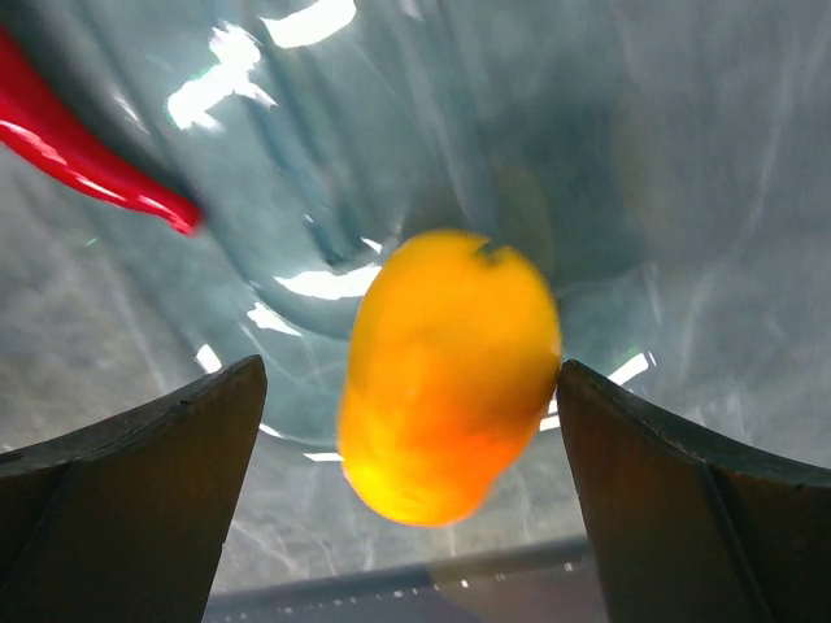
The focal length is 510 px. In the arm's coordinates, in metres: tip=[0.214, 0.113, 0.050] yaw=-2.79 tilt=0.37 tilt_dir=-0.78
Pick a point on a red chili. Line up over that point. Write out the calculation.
Red chili: at (39, 126)
Spot straight below the gripper: (407, 372)
Offset right in the image ≈ -0.113 m
Offset up in the image ≈ 0.064 m
Image right, in the arm's axes = (cos(yaw), sin(yaw)) = (cos(-2.79), sin(-2.79)) = (-0.939, -0.344)
Image up, in the arm's axes = (-sin(yaw), cos(yaw)) = (0.344, -0.939)
Move = offset right * image right + offset up * image up = -0.113 * (-0.939, -0.344) + 0.064 * (0.344, -0.939) = (0.128, -0.021) m
Target = tip + move = (0.214, 0.113) + (0.128, -0.021) = (0.342, 0.092) m
Distance to move = sqrt(0.128^2 + (-0.021)^2) = 0.130 m
Already lined up (within 0.02 m)? 0.130 >= 0.02, so no
